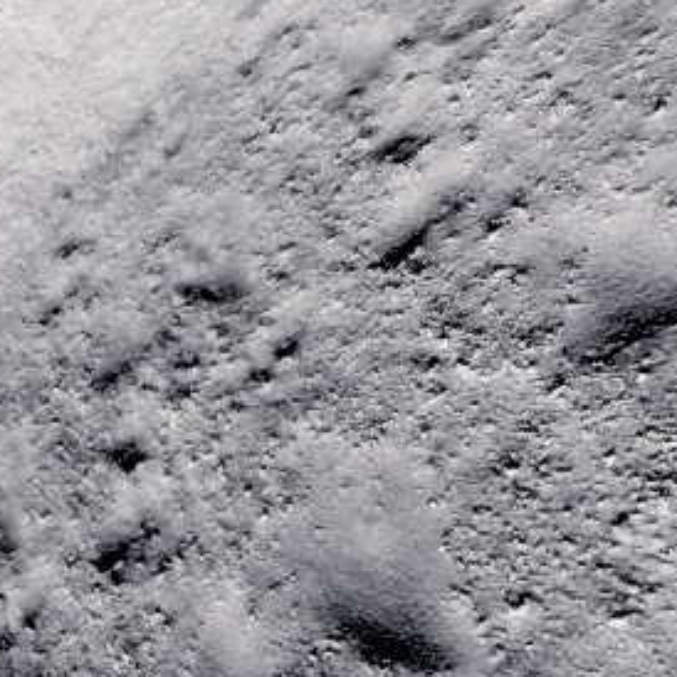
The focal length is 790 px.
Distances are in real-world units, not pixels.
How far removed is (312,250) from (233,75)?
350cm

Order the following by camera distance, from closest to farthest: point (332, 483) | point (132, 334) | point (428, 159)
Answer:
1. point (332, 483)
2. point (428, 159)
3. point (132, 334)

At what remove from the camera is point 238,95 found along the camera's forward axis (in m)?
9.51

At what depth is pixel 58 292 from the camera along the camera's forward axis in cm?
1058

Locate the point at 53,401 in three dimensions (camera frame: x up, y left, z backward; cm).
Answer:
(-79, 361, -954)

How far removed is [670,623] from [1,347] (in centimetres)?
955

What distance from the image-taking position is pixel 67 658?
7476 mm

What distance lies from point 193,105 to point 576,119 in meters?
5.71

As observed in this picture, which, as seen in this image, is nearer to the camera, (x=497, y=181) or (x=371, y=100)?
(x=497, y=181)

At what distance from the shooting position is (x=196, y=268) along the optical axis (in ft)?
28.3

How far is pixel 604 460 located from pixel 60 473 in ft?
20.5

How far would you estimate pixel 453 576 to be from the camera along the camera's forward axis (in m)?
5.19

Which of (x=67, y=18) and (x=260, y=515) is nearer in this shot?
(x=260, y=515)

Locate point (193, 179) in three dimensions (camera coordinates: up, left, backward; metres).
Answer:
(1.94, 1.79, -9.41)

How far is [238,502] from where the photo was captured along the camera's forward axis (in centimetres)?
681

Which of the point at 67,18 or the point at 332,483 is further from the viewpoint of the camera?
the point at 67,18

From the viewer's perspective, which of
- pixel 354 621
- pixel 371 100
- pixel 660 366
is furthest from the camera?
pixel 371 100

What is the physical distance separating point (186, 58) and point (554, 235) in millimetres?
7038

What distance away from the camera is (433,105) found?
7083 millimetres

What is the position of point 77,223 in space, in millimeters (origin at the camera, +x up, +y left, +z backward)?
(1667, 3799, -11014)

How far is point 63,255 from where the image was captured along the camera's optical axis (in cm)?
1092

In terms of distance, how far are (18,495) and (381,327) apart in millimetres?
5346

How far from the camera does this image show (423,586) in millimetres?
5297
